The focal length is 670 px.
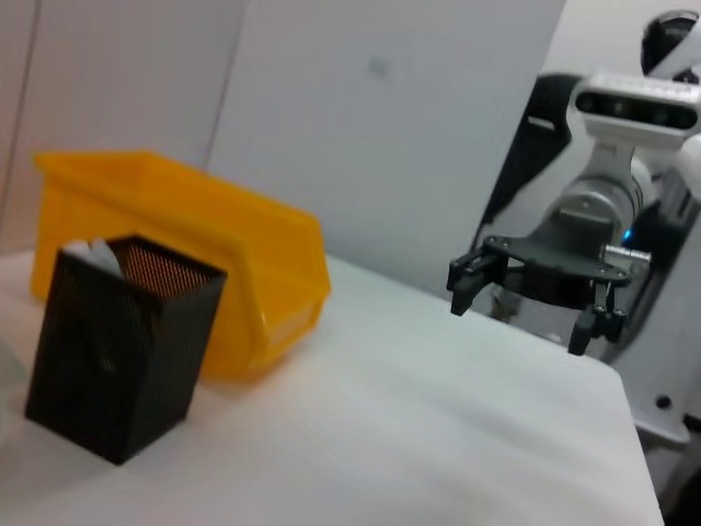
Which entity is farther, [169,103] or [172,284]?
[169,103]

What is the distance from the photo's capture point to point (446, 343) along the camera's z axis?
73.5 centimetres

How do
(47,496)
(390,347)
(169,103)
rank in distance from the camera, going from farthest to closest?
(169,103) → (390,347) → (47,496)

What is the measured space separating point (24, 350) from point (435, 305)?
509 millimetres

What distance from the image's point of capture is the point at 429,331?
2.484 feet

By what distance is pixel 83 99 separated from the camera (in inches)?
24.90

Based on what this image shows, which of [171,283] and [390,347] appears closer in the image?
[171,283]

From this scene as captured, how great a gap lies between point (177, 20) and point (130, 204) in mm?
348

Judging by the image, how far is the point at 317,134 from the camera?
93.7cm

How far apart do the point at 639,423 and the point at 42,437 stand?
6.694 ft

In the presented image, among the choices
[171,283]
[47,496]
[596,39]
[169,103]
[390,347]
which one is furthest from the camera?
[596,39]

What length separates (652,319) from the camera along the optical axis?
6.632 feet

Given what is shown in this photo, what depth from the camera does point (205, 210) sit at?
24.05 inches

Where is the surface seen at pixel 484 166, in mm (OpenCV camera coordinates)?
(193, -137, 913)

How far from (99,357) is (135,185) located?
0.918 ft

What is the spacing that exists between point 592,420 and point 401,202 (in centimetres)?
40.4

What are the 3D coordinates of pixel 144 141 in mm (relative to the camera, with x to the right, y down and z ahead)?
(-230, -143, 774)

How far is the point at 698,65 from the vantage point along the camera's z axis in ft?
6.345

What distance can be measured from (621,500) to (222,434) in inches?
12.55

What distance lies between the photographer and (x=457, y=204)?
36.60 inches

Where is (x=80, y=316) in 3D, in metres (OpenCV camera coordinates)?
(-0.147, 0.028, 0.377)

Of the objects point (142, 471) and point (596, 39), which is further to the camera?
point (596, 39)

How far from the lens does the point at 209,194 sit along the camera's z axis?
1.990 ft
